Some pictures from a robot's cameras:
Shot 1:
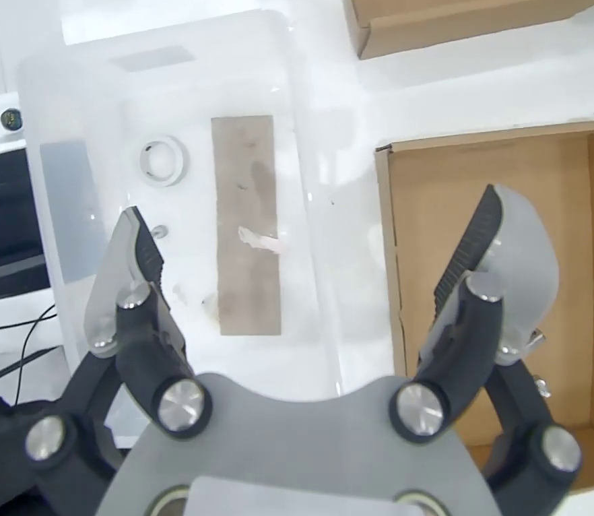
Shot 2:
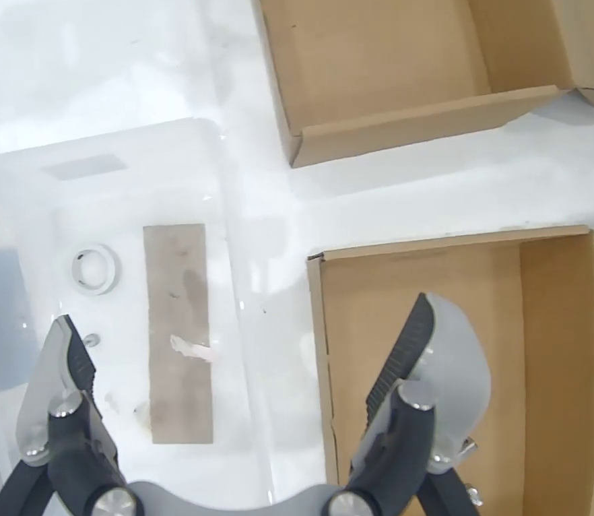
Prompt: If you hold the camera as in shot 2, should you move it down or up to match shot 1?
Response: down

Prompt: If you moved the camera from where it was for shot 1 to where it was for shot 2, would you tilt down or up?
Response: up

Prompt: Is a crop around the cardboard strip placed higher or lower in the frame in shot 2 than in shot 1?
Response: lower

